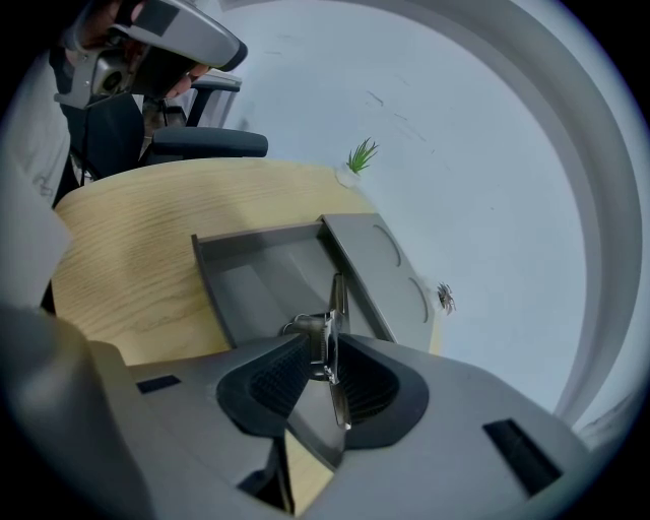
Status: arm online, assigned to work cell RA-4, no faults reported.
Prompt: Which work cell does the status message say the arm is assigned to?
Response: The arm is assigned to work cell RA-4.

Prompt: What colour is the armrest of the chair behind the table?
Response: Black or dark grey

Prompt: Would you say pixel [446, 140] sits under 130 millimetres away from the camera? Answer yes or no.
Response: No.

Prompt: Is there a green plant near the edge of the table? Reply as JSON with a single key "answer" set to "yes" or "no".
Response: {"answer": "yes"}

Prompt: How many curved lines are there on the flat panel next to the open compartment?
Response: There are two curved lines on the panel.

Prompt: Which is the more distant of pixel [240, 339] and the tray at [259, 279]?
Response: tray at [259, 279]

